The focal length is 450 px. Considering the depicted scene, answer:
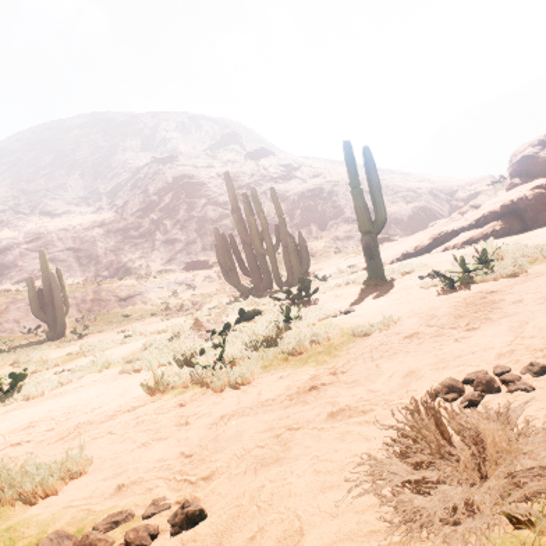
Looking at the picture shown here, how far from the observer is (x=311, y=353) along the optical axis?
203 inches

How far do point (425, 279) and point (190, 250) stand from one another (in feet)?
135

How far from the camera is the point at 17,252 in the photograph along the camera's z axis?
5152 cm

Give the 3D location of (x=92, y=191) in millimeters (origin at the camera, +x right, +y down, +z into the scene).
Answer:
(-29498, -13407, 72528)

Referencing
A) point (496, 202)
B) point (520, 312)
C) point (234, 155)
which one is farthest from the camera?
point (234, 155)

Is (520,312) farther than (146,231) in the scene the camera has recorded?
No

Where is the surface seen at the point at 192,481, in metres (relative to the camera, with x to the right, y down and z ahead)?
(-0.45, 1.18, 2.55)

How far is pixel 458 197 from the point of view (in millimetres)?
44728

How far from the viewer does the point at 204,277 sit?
32934 mm

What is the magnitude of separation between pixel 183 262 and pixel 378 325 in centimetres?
4257

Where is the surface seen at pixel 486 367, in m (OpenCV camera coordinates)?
(1.50, 0.65, 3.14)

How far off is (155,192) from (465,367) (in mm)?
61355

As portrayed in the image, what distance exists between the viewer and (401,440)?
1.66 meters

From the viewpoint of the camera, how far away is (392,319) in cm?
589

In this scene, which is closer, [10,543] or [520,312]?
[10,543]

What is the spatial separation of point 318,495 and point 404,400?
1.04 m

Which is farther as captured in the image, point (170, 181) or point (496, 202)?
point (170, 181)

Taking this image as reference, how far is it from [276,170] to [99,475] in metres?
60.9

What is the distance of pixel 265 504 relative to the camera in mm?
2096

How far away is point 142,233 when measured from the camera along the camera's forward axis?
2139 inches

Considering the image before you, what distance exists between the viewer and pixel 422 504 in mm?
1531

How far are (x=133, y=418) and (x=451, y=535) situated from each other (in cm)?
361

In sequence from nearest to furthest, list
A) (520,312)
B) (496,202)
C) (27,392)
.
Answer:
(520,312), (27,392), (496,202)
